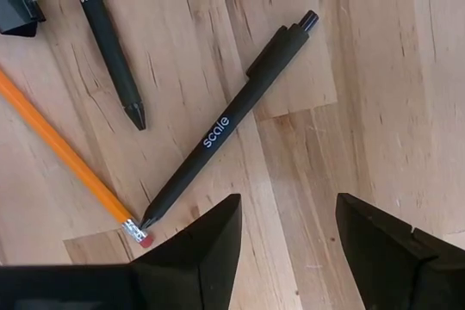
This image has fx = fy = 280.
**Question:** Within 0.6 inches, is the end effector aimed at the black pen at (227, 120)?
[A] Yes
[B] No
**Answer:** [B]

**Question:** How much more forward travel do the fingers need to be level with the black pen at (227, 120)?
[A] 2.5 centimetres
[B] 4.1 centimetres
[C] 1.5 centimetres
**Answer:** [B]

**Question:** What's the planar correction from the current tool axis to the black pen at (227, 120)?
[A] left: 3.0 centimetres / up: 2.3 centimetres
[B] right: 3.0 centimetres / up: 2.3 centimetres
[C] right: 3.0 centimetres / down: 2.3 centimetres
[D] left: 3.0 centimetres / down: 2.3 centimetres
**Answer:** [A]

